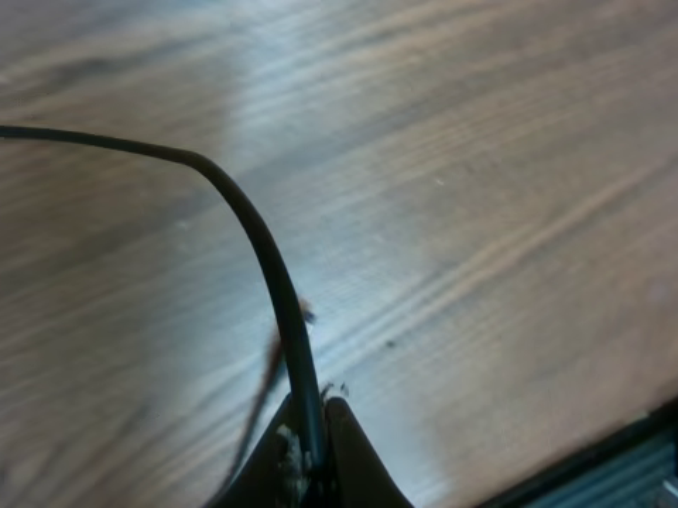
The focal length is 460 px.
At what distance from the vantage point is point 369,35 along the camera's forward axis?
0.672 feet

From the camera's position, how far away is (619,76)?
0.249 metres

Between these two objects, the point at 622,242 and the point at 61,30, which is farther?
the point at 622,242

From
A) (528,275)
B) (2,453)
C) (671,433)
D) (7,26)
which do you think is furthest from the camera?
(671,433)

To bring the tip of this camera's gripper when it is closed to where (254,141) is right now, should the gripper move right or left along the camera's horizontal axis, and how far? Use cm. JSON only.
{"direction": "left", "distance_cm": 3.4}

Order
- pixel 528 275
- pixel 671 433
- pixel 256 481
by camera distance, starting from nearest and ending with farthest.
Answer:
pixel 256 481, pixel 528 275, pixel 671 433

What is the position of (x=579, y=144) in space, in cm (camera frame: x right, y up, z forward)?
(13.3, 6.0, 25.7)

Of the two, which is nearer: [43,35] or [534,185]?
[43,35]

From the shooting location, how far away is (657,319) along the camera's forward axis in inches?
12.88

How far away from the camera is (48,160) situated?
0.185 metres

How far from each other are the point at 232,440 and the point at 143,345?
81mm

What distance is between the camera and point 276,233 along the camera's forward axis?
225mm

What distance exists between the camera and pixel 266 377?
25.3 cm

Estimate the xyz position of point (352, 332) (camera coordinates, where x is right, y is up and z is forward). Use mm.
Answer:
(7, -44, 258)

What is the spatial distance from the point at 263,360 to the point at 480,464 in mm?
189

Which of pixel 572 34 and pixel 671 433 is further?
pixel 671 433

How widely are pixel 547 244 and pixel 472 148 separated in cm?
8.1

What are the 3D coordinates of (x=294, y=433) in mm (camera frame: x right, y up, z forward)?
(-7, -29, 74)

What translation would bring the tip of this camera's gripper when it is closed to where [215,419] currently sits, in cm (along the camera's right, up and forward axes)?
(-6.5, -5.9, 15.8)

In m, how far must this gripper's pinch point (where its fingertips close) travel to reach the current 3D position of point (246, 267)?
0.141

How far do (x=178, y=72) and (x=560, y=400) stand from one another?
31.9cm

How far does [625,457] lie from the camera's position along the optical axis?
0.346m

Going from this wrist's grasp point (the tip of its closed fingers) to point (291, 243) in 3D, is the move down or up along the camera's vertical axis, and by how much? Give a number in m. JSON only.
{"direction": "up", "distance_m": 0.039}

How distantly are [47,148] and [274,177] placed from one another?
9.6 centimetres

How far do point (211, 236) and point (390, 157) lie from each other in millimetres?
95

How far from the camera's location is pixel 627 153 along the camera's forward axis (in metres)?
0.268

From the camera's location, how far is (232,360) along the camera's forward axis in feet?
0.798
